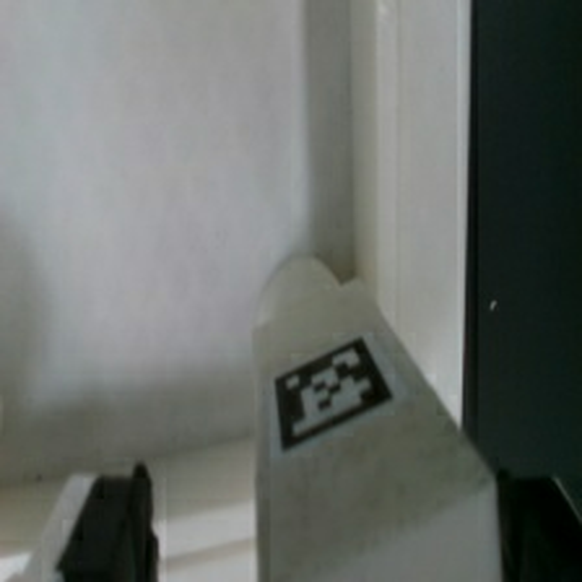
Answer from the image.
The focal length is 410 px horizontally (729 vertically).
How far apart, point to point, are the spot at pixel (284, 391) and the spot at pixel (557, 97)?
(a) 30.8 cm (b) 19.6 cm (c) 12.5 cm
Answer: c
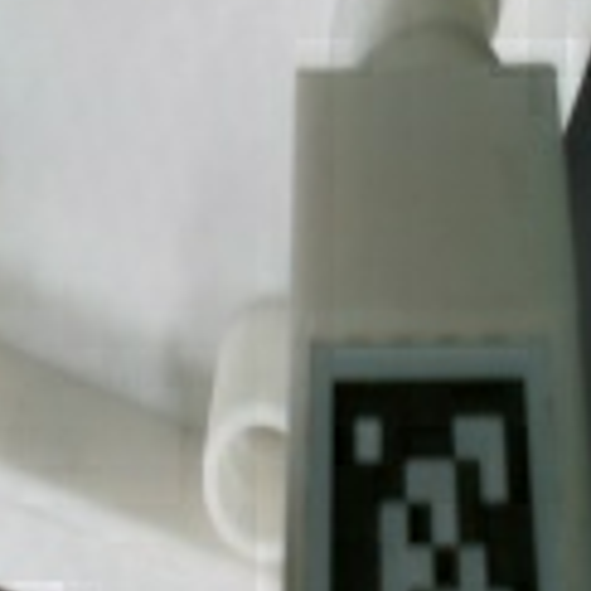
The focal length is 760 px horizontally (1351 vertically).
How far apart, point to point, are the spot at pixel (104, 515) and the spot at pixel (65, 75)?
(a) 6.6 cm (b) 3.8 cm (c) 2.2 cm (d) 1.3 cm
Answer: a
